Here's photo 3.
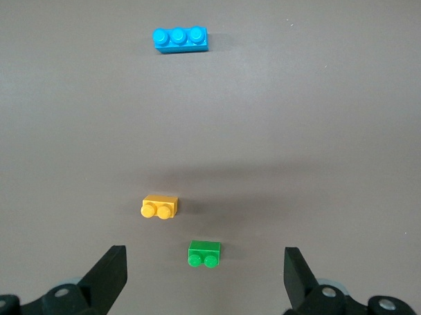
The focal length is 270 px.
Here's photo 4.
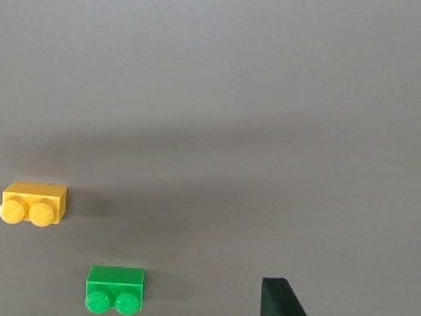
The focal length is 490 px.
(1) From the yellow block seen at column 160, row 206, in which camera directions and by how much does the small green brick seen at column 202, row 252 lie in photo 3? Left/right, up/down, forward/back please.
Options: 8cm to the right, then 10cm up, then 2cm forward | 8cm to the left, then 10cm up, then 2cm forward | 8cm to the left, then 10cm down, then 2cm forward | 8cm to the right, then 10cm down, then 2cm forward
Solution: 8cm to the right, then 10cm down, then 2cm forward
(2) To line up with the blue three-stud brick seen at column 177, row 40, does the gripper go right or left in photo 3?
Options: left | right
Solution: left
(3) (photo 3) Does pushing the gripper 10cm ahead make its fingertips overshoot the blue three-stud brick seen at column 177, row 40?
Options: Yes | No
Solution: No
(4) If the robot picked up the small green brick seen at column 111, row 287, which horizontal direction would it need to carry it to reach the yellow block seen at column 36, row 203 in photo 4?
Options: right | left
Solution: left
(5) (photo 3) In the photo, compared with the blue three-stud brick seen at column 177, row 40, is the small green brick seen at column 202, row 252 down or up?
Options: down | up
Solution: down
